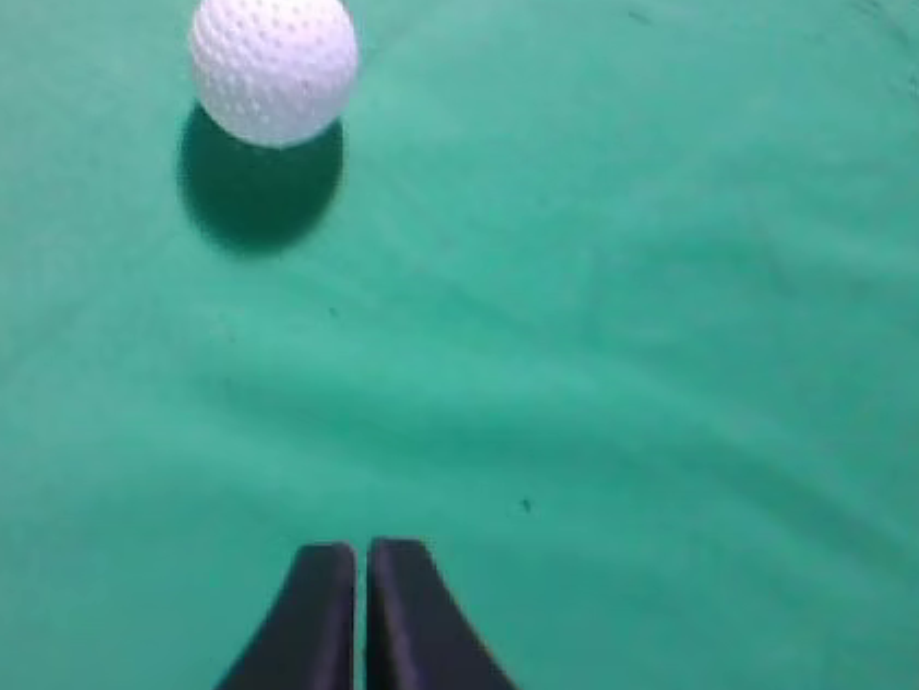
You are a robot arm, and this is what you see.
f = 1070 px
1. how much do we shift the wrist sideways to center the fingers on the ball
Left: 0.019 m
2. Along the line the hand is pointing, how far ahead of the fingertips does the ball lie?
~0.139 m
